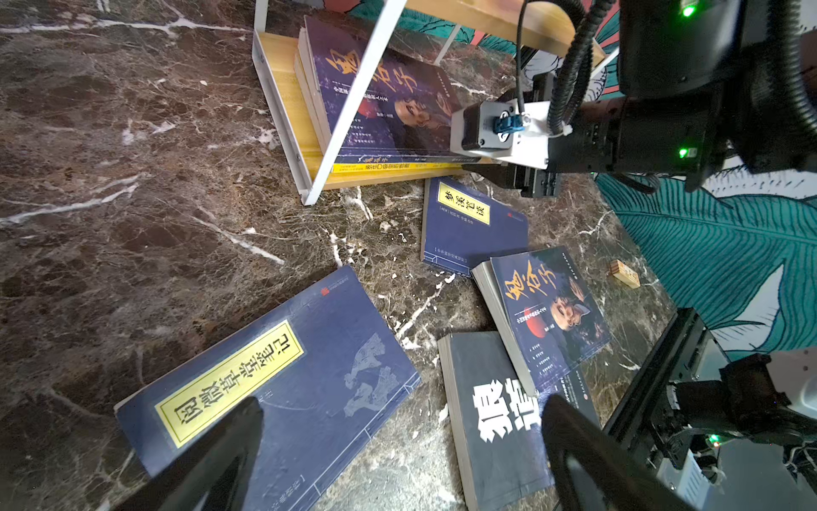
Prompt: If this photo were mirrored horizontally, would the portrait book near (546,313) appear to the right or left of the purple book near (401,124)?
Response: left

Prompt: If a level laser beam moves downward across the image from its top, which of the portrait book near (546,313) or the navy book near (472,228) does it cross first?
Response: the navy book

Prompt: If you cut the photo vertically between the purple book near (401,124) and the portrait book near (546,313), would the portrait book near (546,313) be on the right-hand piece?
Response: yes

